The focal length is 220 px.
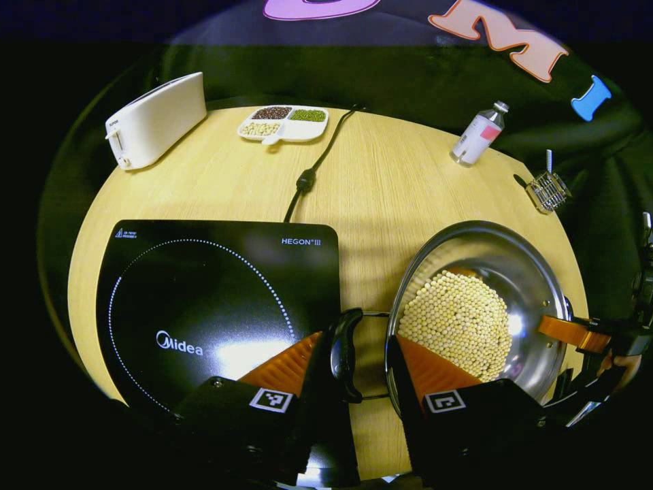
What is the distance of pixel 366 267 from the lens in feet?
0.783

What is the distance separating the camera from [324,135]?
0.356 metres

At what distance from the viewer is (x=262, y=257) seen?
0.589ft

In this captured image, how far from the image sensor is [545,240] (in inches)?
12.23

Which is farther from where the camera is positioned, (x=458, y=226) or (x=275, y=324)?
(x=458, y=226)

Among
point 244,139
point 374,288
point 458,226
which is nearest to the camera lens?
point 458,226

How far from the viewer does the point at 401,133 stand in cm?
40.4

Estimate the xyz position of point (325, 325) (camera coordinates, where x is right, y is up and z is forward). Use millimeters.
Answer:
(-2, -70, 156)

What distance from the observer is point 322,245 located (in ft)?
0.631

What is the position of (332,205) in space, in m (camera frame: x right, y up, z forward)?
(0.008, 0.058, 0.276)

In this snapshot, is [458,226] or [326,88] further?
[326,88]

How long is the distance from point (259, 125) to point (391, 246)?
0.337 meters

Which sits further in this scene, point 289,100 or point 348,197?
point 289,100

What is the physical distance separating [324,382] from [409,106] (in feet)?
1.967

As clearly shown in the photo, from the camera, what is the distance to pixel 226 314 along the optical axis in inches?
5.99

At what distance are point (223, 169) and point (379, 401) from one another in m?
0.394

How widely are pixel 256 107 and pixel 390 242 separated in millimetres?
469

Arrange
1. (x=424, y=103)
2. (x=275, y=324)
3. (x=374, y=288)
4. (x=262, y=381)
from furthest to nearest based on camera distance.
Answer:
(x=424, y=103) → (x=374, y=288) → (x=275, y=324) → (x=262, y=381)

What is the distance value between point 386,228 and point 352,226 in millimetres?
46

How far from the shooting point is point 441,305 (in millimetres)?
208

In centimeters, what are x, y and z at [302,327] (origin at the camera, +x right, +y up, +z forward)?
(-2.0, -7.0, 15.4)

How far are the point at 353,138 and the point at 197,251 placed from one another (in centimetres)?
34.0

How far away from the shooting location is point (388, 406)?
160 mm
